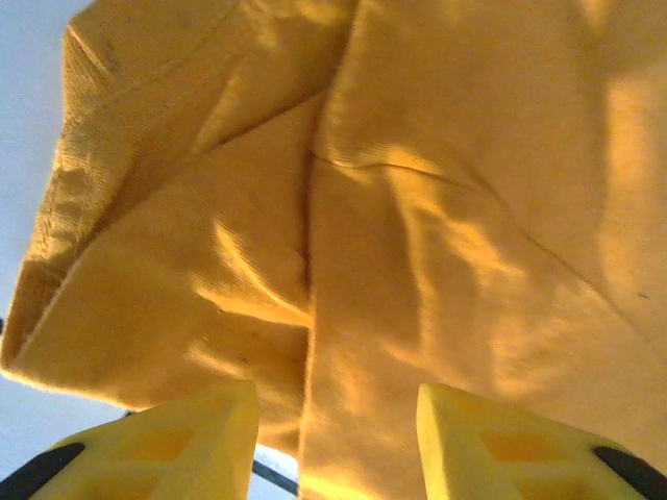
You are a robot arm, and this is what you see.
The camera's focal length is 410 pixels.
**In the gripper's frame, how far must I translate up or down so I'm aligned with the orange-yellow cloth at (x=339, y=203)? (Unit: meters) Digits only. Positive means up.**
0.036

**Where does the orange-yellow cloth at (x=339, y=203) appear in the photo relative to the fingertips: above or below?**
above

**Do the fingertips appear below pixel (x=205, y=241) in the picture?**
yes

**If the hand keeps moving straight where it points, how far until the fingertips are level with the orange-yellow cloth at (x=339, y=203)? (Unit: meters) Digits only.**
0.032

